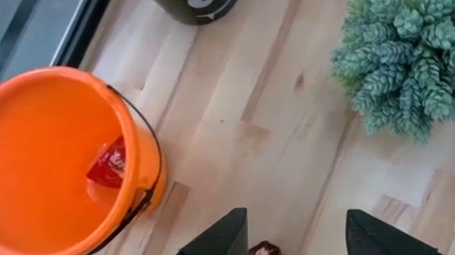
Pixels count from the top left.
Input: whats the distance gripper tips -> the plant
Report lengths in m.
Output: About 0.212 meters straight-line.
